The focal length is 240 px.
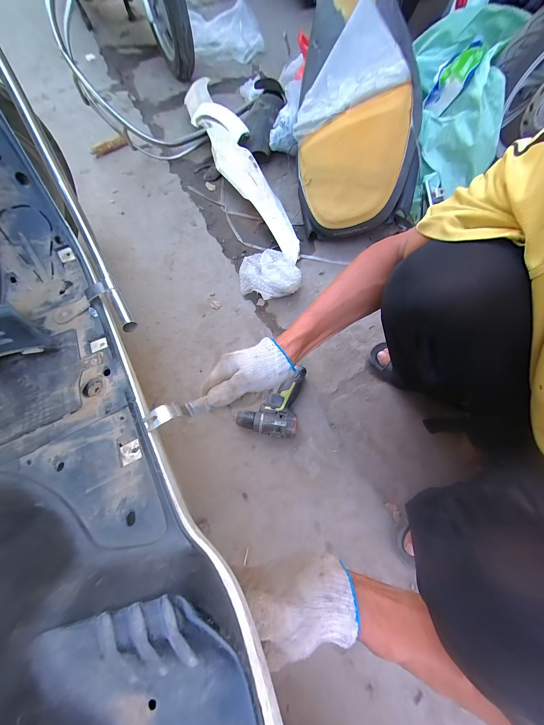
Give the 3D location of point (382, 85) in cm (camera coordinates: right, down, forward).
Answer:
(28.4, -71.3, 61.8)

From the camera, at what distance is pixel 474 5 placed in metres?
0.711

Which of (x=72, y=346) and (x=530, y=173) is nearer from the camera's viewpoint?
(x=530, y=173)

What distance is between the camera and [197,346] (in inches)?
25.58

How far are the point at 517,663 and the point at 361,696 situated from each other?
458mm

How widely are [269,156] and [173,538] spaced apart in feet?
3.547

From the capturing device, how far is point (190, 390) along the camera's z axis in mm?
607

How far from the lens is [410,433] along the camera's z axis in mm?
556

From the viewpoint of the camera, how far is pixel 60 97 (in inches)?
38.54

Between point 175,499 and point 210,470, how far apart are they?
35.0cm

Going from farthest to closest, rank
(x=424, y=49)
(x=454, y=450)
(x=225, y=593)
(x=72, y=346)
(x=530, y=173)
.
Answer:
(x=424, y=49) > (x=454, y=450) > (x=72, y=346) > (x=530, y=173) > (x=225, y=593)

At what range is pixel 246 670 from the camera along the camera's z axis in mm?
143

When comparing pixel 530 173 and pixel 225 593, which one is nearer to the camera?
pixel 225 593

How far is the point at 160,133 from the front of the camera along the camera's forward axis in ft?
3.142

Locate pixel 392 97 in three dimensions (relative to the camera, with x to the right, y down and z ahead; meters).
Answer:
(0.301, -0.658, 0.597)

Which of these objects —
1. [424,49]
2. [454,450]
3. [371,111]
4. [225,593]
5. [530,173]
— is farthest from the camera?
[424,49]

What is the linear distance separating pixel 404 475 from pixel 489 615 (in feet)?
1.328

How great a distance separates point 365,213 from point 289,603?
0.771 m

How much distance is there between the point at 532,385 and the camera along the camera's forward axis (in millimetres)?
234

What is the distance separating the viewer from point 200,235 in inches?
29.99

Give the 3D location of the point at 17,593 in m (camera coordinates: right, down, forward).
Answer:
(-0.159, 0.145, 0.149)

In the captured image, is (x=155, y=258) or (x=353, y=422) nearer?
(x=353, y=422)

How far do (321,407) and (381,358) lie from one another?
19.8 cm
